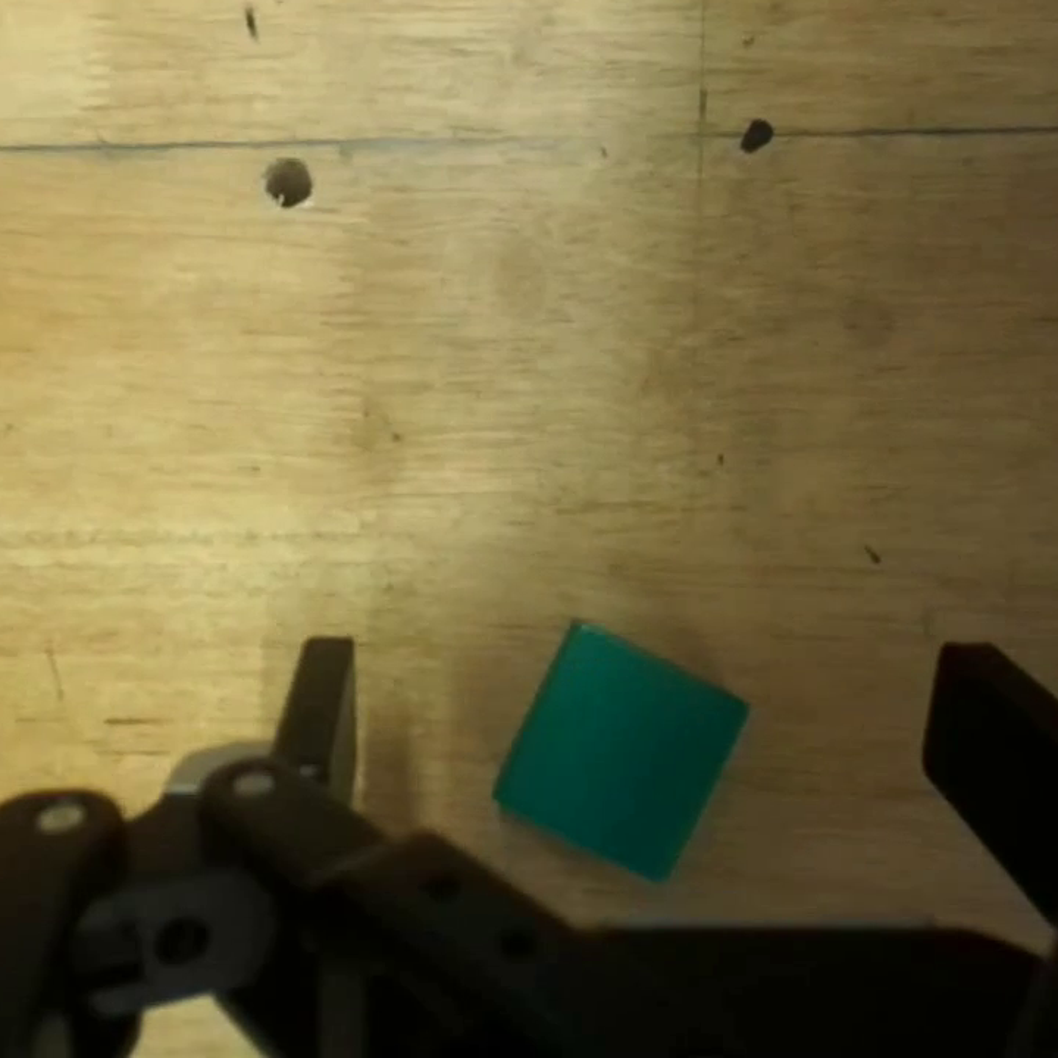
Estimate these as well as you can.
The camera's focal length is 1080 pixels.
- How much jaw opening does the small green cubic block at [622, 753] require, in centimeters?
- ~3.3 centimeters
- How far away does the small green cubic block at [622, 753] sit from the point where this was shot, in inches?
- ~7.0 inches
